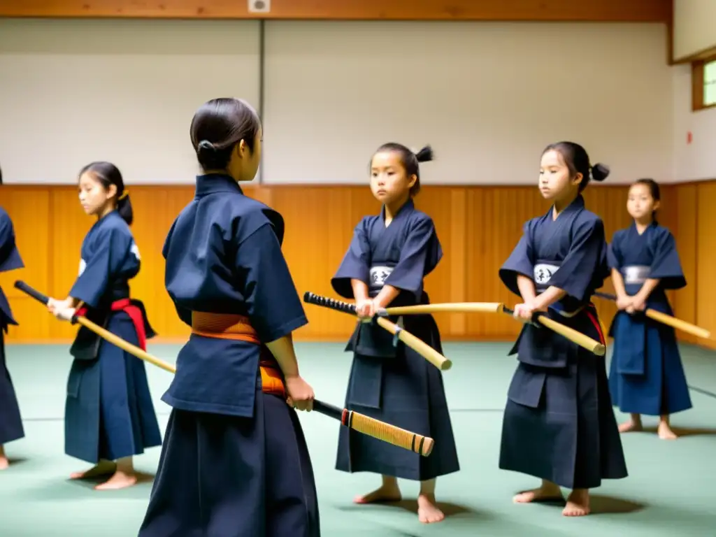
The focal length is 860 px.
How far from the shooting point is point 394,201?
3463 mm

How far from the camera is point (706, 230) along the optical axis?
788 cm

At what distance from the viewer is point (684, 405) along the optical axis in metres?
4.73

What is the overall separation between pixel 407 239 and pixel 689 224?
5733 mm

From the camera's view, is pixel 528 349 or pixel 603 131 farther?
pixel 603 131

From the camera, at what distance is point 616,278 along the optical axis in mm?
5035

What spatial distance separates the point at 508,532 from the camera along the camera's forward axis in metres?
3.10

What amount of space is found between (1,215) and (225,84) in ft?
15.5

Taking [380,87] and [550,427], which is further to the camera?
[380,87]

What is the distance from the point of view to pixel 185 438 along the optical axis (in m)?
2.12

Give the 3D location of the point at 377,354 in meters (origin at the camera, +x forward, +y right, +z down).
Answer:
(3.36, 0.08, 0.34)

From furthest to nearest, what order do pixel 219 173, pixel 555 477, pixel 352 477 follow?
pixel 352 477 → pixel 555 477 → pixel 219 173

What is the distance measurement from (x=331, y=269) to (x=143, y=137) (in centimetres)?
225

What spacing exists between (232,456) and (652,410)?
3246mm

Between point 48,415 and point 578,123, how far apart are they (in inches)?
230

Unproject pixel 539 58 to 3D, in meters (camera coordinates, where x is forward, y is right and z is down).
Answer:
(8.59, 1.81, -2.10)

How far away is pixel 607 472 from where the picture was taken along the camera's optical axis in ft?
10.9

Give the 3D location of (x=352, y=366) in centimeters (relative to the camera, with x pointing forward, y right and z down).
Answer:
(347, -2, 40)

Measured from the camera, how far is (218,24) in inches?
332

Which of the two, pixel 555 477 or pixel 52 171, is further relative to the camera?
pixel 52 171

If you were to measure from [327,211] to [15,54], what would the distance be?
339 centimetres

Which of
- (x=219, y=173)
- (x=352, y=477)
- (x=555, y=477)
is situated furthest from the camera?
(x=352, y=477)

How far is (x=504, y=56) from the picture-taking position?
8.56 m
